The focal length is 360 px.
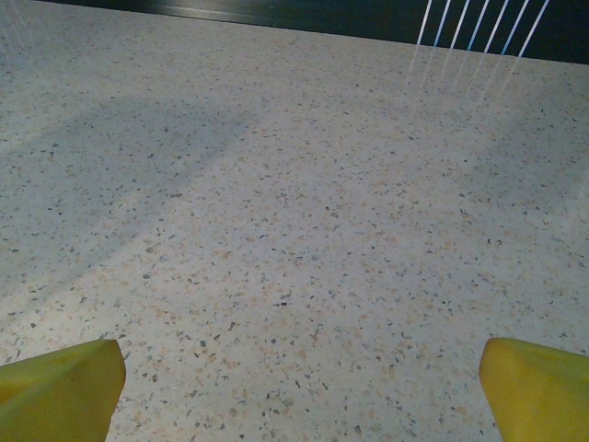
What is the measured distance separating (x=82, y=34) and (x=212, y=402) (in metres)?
0.407

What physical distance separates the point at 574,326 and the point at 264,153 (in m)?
0.210

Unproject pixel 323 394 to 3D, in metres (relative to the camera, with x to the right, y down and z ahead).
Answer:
(0.012, 0.073, 0.155)

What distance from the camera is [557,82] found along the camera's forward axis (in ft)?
1.173

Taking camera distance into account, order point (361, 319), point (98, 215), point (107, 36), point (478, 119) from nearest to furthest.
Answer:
point (361, 319) → point (98, 215) → point (478, 119) → point (107, 36)

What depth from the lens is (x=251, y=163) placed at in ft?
0.830

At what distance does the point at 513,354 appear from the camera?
81 mm

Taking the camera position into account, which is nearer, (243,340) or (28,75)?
(243,340)

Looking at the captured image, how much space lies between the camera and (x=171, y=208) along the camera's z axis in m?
0.222

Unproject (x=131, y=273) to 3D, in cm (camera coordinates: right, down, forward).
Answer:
(-8.7, 2.6, 19.0)

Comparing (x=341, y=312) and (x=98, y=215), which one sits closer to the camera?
(x=341, y=312)

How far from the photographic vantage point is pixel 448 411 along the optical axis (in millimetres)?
153

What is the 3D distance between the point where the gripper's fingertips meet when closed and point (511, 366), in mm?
49

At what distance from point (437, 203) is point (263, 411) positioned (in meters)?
0.164

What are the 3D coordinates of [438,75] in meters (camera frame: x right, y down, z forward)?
(0.141, -0.147, 0.354)

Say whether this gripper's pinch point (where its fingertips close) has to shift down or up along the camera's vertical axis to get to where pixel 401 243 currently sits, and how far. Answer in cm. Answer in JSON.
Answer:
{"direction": "up", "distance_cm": 2.4}

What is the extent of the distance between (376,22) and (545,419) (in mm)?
424

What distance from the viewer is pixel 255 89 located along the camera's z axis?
31.9 cm

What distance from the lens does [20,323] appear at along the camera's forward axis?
6.67 inches

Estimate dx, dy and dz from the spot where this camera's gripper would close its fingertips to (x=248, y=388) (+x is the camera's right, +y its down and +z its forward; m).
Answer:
(-0.022, 0.036, 0.062)

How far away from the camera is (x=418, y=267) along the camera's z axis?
201 mm

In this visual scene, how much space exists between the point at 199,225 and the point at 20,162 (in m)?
0.140

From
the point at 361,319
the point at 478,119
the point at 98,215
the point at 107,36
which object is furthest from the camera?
the point at 107,36

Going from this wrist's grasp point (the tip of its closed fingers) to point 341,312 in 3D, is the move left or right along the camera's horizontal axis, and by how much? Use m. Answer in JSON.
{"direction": "right", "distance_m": 0.022}

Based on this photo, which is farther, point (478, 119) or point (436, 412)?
point (478, 119)

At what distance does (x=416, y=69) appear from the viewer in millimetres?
361

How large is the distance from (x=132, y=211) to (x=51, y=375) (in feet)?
0.524
